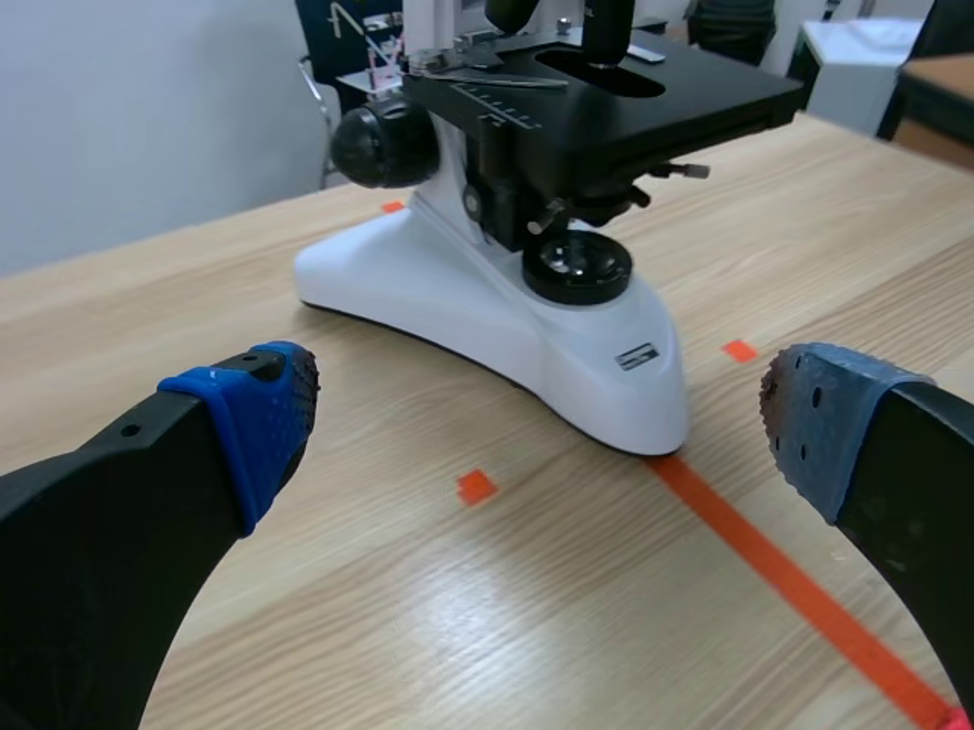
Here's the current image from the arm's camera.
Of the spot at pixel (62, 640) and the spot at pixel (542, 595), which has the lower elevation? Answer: the spot at pixel (542, 595)
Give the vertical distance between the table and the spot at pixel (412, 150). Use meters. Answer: 0.127 meters
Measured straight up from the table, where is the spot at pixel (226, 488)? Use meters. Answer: 0.194 meters
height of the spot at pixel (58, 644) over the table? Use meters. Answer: 0.208 meters
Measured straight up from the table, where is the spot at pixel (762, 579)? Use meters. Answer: 0.000 meters
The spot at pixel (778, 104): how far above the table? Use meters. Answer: 0.180 meters
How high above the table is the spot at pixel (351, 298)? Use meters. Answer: 0.029 meters
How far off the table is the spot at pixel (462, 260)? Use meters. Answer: 0.065 meters
